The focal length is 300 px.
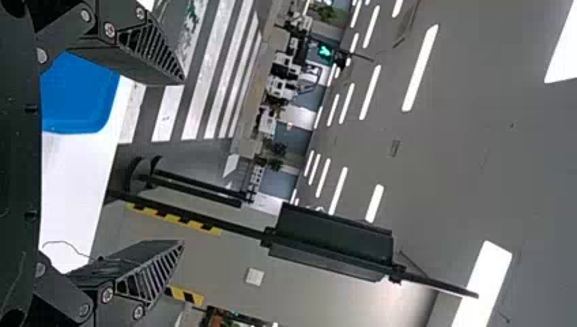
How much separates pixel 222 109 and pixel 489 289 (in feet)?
12.183

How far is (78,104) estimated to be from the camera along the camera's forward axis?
33.8cm

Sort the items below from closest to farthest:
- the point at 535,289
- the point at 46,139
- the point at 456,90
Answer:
the point at 46,139
the point at 535,289
the point at 456,90

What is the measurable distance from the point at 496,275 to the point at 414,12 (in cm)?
466.6

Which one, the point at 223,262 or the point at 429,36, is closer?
the point at 223,262

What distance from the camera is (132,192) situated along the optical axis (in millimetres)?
2233

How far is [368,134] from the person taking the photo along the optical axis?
5.611 metres

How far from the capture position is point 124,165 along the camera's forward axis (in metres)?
2.051

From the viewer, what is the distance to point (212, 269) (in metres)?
2.313

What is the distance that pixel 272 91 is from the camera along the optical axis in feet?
25.942

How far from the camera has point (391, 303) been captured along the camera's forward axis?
2.364 metres

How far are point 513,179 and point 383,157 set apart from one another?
2.526 m

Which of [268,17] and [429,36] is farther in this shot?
[268,17]

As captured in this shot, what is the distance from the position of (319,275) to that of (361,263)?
792mm

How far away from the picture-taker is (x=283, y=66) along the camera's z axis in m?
7.535

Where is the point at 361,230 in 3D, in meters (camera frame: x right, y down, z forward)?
(0.430, 0.411, 1.755)

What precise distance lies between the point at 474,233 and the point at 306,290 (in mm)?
1381

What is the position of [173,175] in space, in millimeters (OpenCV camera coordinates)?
(-1007, 114, 2561)

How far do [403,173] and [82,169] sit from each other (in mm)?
3747

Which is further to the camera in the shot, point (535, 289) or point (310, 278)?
point (310, 278)

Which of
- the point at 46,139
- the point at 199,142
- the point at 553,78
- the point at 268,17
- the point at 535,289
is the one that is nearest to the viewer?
the point at 46,139

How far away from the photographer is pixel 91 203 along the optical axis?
51.1cm

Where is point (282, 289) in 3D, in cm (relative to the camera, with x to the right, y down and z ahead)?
(-5.4, 101.5, 233.7)
